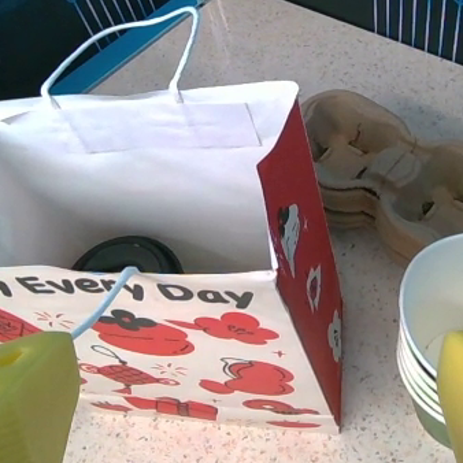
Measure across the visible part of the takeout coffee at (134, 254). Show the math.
Real span: about 6.8 cm
Opposite edges: (84, 253), (174, 255)
Span in the image = sqrt((174 - 84)^2 + (255 - 253)^2) = 90 px
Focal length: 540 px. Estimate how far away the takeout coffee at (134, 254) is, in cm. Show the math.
Depth = focal length * real span / span in the image = 540 * 6.8 / 90 = 40.8 cm
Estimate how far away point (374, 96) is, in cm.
61.9
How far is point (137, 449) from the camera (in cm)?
42.5
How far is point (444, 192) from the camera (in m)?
0.453
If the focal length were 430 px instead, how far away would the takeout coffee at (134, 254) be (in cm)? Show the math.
Depth = focal length * real span / span in the image = 430 * 6.8 / 90 = 32.5 cm
